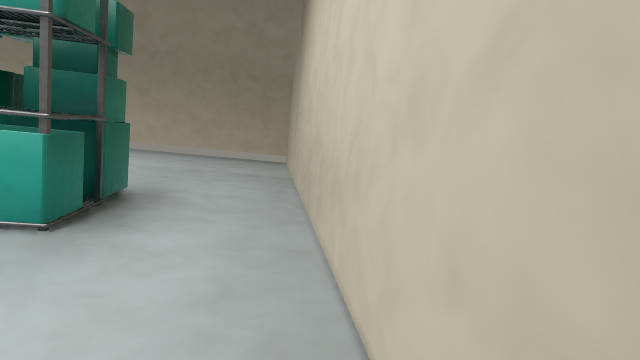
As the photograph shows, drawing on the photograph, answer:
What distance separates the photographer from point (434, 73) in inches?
41.51

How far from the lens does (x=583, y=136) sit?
538 millimetres

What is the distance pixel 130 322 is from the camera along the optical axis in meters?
1.485

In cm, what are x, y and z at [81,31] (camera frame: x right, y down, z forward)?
(-159.0, -99.0, 262.0)

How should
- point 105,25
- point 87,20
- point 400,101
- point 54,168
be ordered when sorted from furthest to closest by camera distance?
point 105,25 → point 87,20 → point 54,168 → point 400,101

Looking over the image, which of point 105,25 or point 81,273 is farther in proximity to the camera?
point 105,25

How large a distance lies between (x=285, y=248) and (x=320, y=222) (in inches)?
14.92

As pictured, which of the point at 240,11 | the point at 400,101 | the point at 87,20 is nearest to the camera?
the point at 400,101

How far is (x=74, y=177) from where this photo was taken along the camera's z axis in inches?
107.50

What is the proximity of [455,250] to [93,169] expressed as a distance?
10.445 feet

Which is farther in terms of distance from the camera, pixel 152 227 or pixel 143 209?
pixel 143 209

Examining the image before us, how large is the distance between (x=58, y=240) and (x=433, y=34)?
7.615 feet

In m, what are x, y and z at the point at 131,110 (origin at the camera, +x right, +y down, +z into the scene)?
(-4.759, -1.755, 9.922)

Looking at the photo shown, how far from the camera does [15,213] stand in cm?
236.9

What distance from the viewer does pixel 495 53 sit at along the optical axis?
770mm

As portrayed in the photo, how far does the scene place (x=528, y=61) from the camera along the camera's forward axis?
2.192 ft

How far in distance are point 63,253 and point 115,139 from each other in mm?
1557

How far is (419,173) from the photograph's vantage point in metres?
1.098

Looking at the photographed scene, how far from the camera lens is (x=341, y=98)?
2.424 m

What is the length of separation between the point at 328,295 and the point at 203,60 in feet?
30.583

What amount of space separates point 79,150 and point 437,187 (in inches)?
105.74

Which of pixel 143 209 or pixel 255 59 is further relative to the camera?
pixel 255 59

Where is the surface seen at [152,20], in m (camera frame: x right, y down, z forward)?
(-4.132, -3.935, 9.696)
